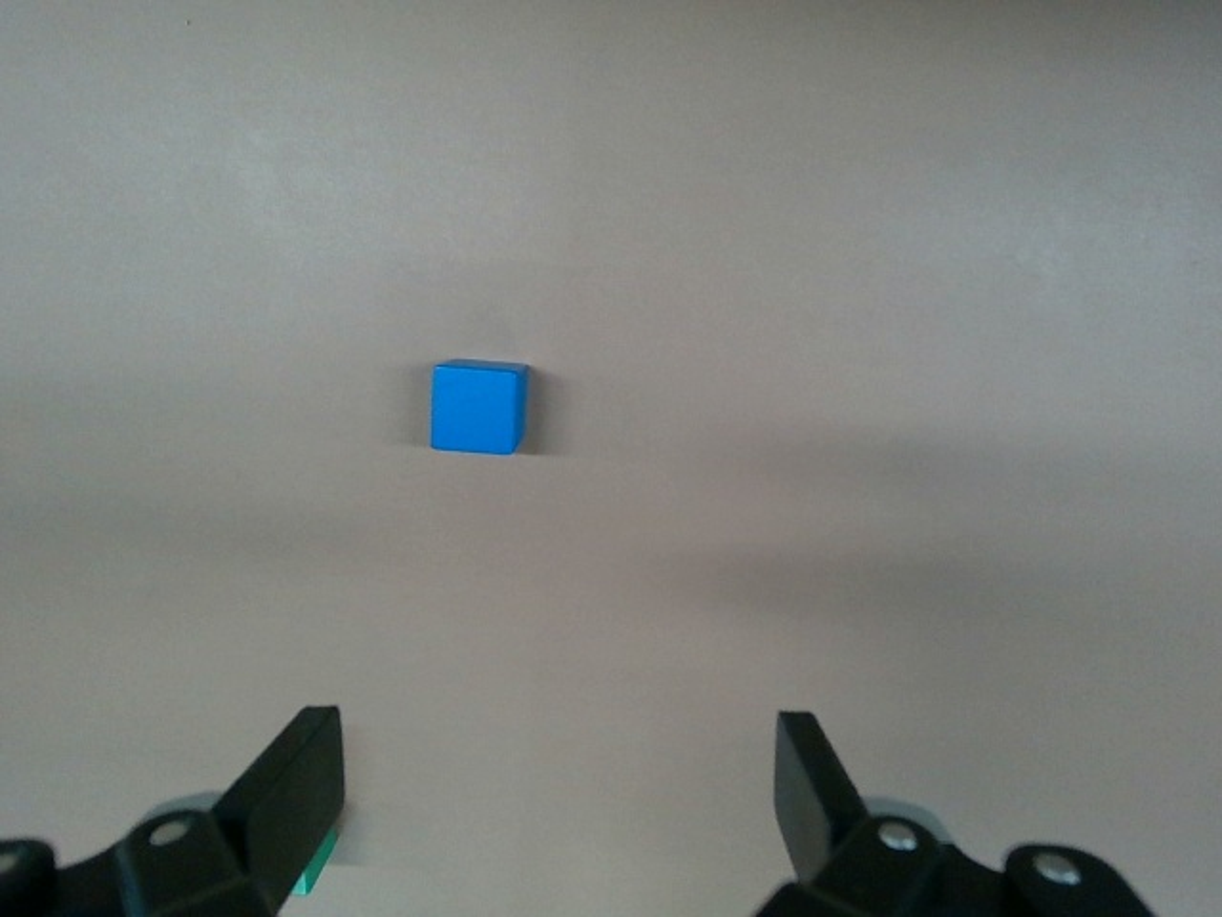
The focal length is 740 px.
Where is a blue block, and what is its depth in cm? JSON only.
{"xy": [478, 392], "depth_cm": 42.3}
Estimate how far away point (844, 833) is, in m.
0.11
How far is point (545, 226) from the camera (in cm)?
44.8
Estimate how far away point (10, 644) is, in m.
0.51
